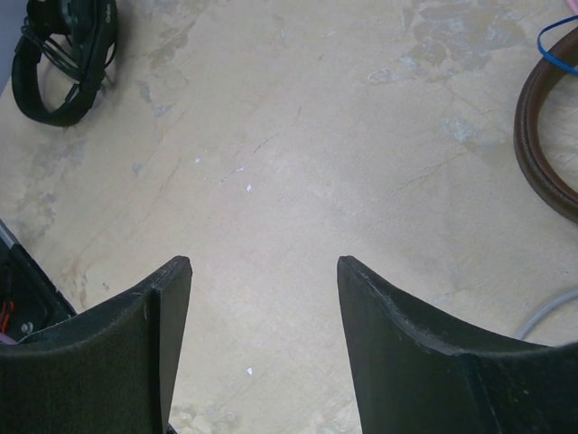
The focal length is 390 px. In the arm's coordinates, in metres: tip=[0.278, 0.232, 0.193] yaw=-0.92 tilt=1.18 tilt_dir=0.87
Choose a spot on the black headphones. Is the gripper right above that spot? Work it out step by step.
Black headphones: pixel (80, 20)
Spot straight below the gripper: (374, 288)
Error right in the image ≈ -0.291 m
Error up in the image ≈ 0.301 m
Image right, in the arm's axes = (cos(yaw), sin(yaw)) = (cos(-0.92), sin(-0.92)) = (0.606, -0.796)
Image up, in the arm's axes = (-sin(yaw), cos(yaw)) = (0.796, 0.606)
Move = error right · image right + error up · image up = -0.291 · (0.606, -0.796) + 0.301 · (0.796, 0.606) = (0.063, 0.414) m
Target = tip + move = (0.278, 0.232) + (0.063, 0.414) = (0.341, 0.646) m
Length of the move = √(0.063² + 0.414²) = 0.419 m
Lined up (within 0.02 m)? 0.419 ≥ 0.02, so no
